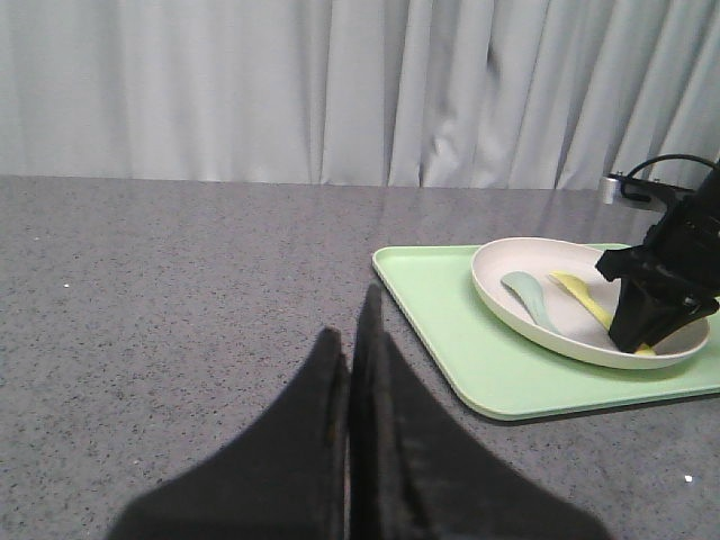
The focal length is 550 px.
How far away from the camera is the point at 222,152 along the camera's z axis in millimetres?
761

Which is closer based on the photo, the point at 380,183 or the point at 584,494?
the point at 584,494

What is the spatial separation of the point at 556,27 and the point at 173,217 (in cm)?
60.3

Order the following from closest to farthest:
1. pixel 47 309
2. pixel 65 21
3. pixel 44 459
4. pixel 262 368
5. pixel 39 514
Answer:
pixel 39 514
pixel 44 459
pixel 262 368
pixel 47 309
pixel 65 21

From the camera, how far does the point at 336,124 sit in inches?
30.75

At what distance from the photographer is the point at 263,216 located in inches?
26.98

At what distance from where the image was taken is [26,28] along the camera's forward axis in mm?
625

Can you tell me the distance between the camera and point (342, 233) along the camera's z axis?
671mm

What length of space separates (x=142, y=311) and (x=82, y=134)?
13.41 inches

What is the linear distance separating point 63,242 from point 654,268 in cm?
54.7

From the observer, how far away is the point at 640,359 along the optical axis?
0.452m

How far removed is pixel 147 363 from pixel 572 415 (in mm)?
320

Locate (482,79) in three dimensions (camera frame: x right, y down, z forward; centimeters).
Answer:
(17.8, -24.4, 81.5)

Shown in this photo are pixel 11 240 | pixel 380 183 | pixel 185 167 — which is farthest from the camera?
pixel 380 183

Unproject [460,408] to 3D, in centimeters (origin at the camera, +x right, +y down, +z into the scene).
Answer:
(7.4, 12.2, 41.1)

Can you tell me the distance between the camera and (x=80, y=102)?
0.679 metres

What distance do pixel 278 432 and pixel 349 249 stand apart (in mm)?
557

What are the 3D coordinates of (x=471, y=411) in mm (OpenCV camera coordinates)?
(82, 123, 410)

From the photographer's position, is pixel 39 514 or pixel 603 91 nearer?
pixel 39 514

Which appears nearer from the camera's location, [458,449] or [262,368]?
[458,449]

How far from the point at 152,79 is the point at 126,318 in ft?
1.188

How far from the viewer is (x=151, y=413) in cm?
36.7

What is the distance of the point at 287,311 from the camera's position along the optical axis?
49.8 cm
